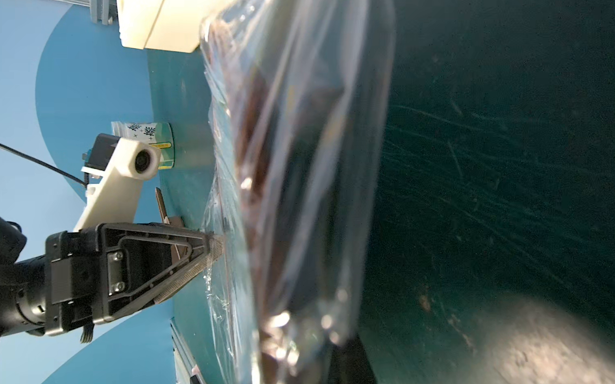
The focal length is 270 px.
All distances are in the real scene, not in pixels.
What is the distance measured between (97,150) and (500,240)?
0.30 meters

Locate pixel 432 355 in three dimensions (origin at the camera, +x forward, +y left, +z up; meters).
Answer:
(0.128, -0.058, -0.070)

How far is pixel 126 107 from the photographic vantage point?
0.65 m

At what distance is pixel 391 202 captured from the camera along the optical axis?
13.5 centimetres

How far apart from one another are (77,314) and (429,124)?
25.5 cm

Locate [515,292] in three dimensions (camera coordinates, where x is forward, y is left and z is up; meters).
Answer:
(0.098, -0.075, -0.034)

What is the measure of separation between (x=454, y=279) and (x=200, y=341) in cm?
48.7

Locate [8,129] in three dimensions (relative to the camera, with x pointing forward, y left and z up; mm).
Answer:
(542, 585, 116)

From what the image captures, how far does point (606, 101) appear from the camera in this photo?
7.4cm

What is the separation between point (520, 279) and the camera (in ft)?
0.32

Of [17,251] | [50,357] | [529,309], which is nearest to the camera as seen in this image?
[529,309]

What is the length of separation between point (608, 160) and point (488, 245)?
0.138 ft

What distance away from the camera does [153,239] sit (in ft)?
0.74

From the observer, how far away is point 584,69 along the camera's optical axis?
76 millimetres

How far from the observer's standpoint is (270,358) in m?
0.07

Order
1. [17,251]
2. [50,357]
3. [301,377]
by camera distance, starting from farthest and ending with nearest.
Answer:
[50,357]
[17,251]
[301,377]

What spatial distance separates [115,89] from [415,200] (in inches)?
29.16

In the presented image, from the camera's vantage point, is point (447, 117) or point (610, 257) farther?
point (447, 117)

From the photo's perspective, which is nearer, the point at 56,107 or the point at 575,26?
the point at 575,26

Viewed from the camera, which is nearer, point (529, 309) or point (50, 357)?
point (529, 309)

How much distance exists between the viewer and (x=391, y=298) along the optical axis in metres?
0.14

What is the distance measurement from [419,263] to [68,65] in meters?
0.78

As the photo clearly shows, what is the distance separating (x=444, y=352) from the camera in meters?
0.12
